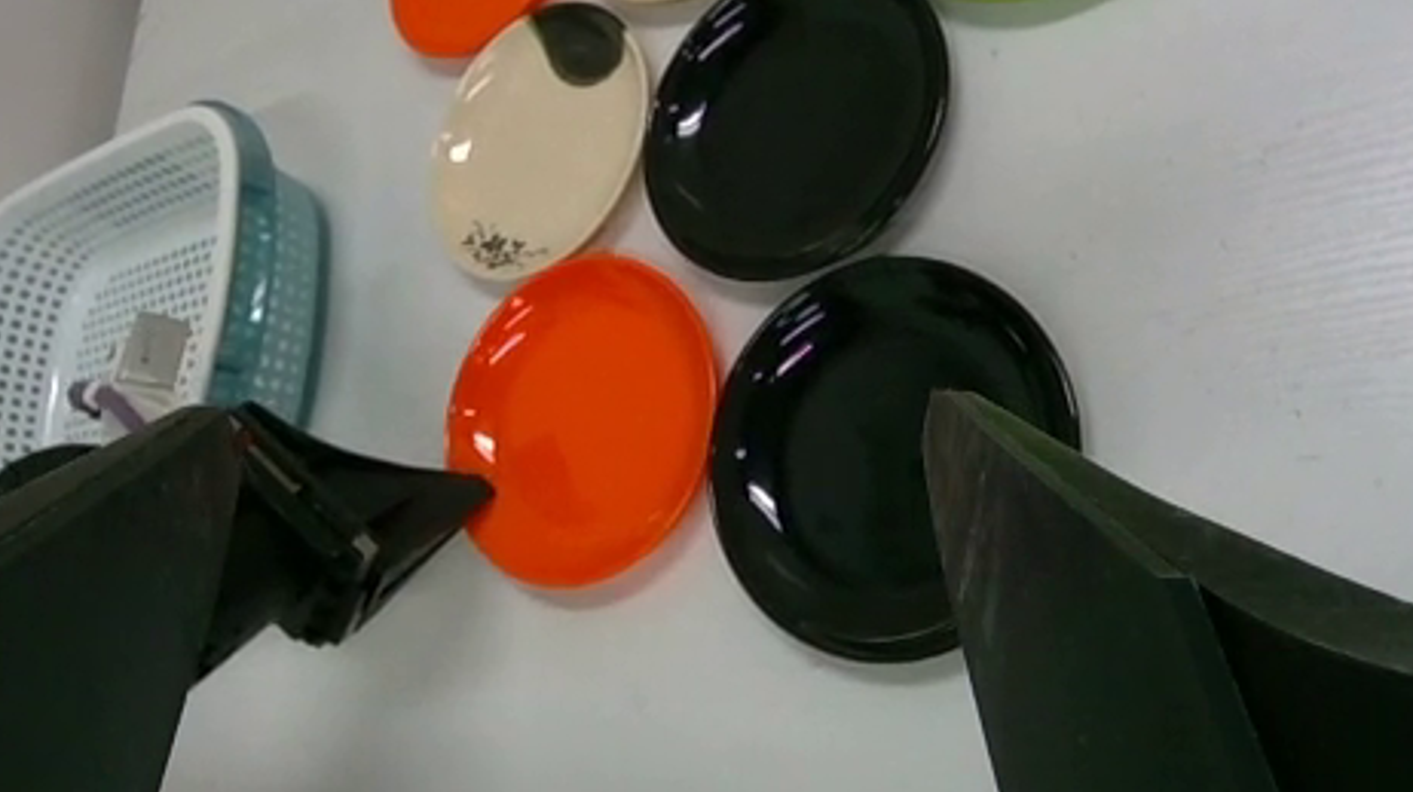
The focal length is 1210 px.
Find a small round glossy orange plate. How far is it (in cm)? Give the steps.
Position in the image: (585, 396)
Edges: (581, 258), (581, 585)
Apparent size = 585 − 258 = 327 px
Physical size ≈ 15.0 cm
Distance from the camera = focal length × physical size / apparent size = 1210 × 15.0 / 327 = 55.5 cm
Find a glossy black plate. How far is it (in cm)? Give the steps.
Position in the image: (815, 444)
Edges: (774, 619), (982, 280)
Apparent size = √((982 − 774)² + (619 − 280)²) = 398 px
Physical size ≈ 14.8 cm
Distance from the camera = focal length × physical size / apparent size = 1210 × 14.8 / 398 = 45.0 cm
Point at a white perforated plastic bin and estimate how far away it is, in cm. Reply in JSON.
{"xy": [169, 215], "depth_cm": 81.5}
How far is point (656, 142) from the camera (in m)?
0.561
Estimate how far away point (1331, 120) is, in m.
0.392
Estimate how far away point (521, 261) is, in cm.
60.9
